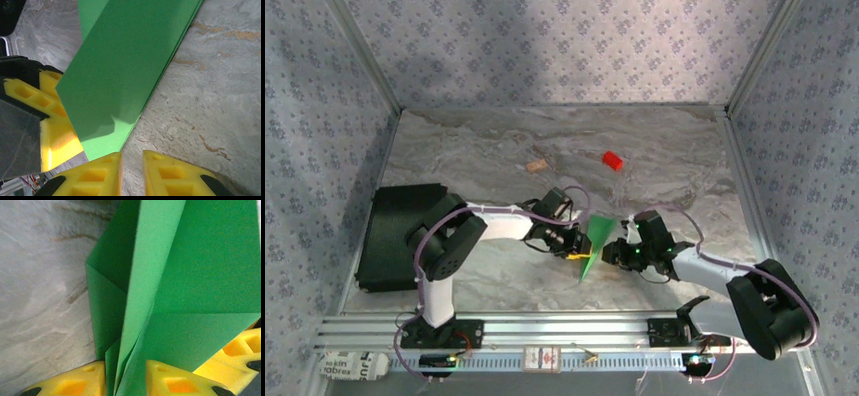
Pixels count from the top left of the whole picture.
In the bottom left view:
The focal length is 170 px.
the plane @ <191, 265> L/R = Right
